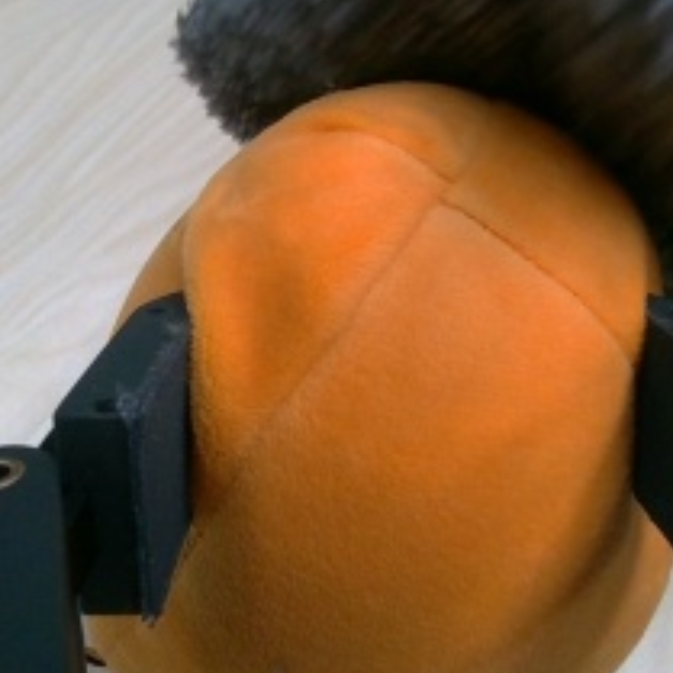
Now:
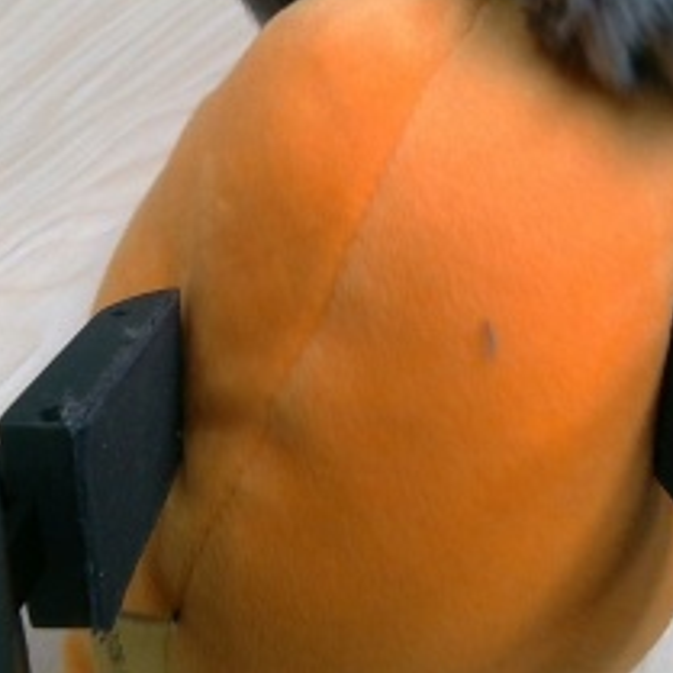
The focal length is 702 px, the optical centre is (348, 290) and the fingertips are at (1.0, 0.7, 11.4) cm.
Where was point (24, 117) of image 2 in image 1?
[35, 190]
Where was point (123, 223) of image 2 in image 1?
[128, 287]
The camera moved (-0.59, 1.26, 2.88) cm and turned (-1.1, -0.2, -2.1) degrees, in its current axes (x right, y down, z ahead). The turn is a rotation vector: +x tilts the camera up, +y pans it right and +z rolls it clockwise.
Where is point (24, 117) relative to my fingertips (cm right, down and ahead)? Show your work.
Match in image 1: (35, 190)
Lens distortion: small
Without the rotation = (35, 190) rotated by (1.1, 0.2, 2.1) degrees = (41, 165)
Shift in y = 165 - 117 = 48 px
Pixels from centre = 165 - 290 = -125 px
Depth = (focal length * move down - pixels from centre * move ahead) / shift = (702 * 1.26 - (-125) * 2.88) / 48 = (884.52 - (-360)) / 48 = 1244.52 / 48 = 25.9 cm
Right of the camera = (x - centre x) * depth / focal length = (24 - 348) * 25.9 / 702 = -12.0 cm
Down from the camera = (y - centre y) * depth / focal length = (117 - 290) * 25.9 / 702 = -6.4 cm
Offset = (right, down, depth) - fingertips = (-12.0, -6.4, 25.9) - (1.0, 0.7, 11.4) = (-13.0, -7.1, 14.5) cm
Between the fingers? no
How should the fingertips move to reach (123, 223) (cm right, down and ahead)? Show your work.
Match in image 1: (128, 287)
Lens distortion: small
Without the rotation = (128, 287) rotated by (1.1, 0.2, 2.1) degrees = (131, 266)
Shift in y = 266 - 223 = 43 px
Pixels from centre = 266 - 290 = -24 px
Depth = (focal length * move down - pixels from centre * move ahead) / shift = (702 * 1.26 - (-24) * 2.88) / 43 = (884.52 - (-69.12)) / 43 = 953.64 / 43 = 22.2 cm
Right of the camera = (x - centre x) * depth / focal length = (123 - 348) * 22.2 / 702 = -7.1 cm
Down from the camera = (y - centre y) * depth / focal length = (223 - 290) * 22.2 / 702 = -2.1 cm
Offset = (right, down, depth) - fingertips = (-7.1, -2.1, 22.2) - (1.0, 0.7, 11.4) = (-8.1, -2.8, 10.8) cm
Between the fingers? no
